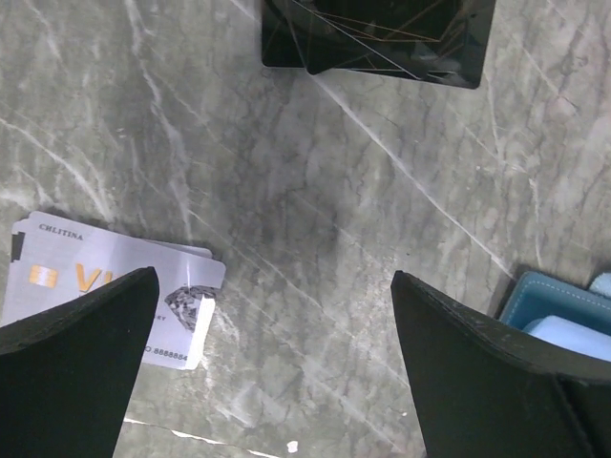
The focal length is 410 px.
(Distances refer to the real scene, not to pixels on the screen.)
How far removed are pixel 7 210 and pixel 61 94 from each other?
56 mm

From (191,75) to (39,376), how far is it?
0.437 feet

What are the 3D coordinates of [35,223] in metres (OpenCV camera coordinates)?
(-0.115, -0.002, 0.170)

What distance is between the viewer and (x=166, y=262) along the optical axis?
0.179m

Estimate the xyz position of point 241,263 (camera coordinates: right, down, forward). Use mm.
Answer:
(-30, 16, 190)

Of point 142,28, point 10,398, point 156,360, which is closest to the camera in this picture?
point 10,398

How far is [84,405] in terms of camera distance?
9.6 centimetres

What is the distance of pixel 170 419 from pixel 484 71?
222mm

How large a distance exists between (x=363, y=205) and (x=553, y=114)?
3.89 inches

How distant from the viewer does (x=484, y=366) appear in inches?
3.20

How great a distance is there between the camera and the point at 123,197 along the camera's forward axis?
178 millimetres

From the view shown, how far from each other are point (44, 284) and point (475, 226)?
200mm

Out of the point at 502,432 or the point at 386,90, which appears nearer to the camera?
the point at 502,432

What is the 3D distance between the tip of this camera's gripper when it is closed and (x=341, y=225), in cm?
5.6

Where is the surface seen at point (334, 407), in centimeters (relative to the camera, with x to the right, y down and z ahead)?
(1.5, 9.2, 21.0)

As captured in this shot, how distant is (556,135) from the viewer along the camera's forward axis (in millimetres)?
198

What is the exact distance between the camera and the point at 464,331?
0.300 ft

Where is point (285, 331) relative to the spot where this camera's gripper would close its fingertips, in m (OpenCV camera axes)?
(0.002, 0.031, 0.050)

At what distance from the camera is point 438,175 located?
19.4cm

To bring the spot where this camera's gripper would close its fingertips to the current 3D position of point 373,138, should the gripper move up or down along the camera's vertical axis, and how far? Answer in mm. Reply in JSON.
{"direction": "up", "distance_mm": 59}

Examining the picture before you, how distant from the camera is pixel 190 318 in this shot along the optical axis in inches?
7.29

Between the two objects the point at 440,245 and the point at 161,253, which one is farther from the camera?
the point at 440,245

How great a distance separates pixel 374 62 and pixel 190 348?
5.96 inches

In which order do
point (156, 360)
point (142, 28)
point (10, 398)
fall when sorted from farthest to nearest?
1. point (156, 360)
2. point (142, 28)
3. point (10, 398)

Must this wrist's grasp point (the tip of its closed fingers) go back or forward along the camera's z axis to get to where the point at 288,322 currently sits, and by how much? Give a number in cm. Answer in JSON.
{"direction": "forward", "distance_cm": 5.0}

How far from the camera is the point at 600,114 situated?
7.82 inches
